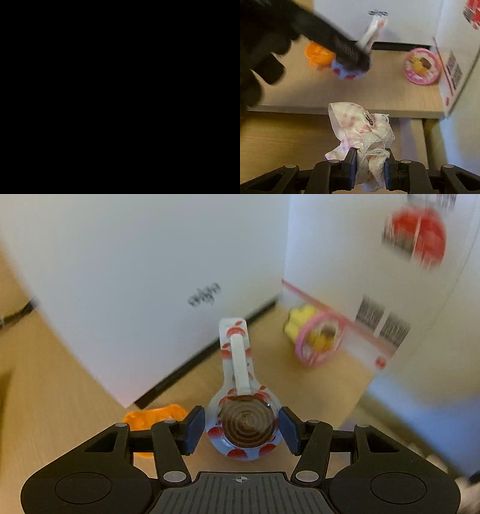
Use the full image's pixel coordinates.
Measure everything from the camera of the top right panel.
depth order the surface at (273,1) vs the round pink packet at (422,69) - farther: The round pink packet at (422,69)
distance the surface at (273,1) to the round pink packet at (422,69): 21.7 centimeters
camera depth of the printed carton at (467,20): 20.9 centimeters
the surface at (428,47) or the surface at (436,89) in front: The surface at (436,89)
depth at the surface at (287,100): 27.2 centimeters
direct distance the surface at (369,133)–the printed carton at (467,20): 18.5 centimeters
